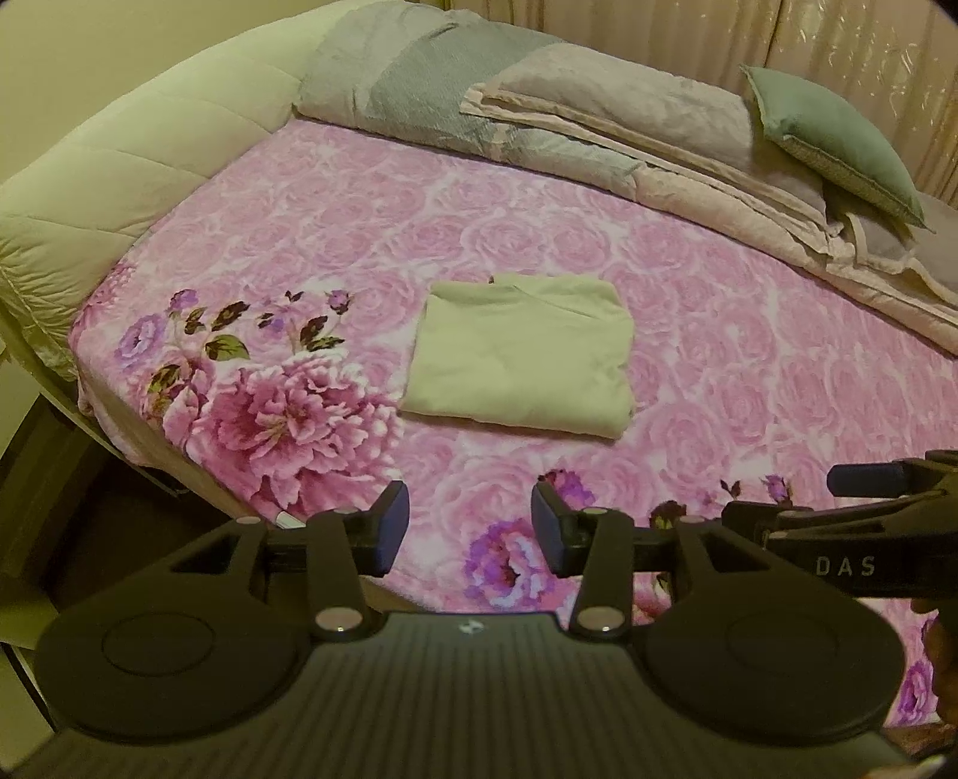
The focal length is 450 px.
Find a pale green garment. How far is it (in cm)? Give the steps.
Position in the image: (520, 350)
Edge pixels: (417, 334), (627, 361)
Apparent span = √((627 − 417)² + (361 − 334)²) = 212 px
Actual span ≈ 23.8 cm
Depth = focal length × actual span ÷ apparent span = 450 × 23.8 ÷ 212 = 50.5 cm
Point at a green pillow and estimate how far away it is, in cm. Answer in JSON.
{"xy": [816, 125], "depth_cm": 50.2}
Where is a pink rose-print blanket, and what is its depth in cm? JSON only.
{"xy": [254, 328], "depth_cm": 57.0}
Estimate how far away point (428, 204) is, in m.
0.732
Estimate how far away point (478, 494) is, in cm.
44.4
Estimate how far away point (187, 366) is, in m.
0.533
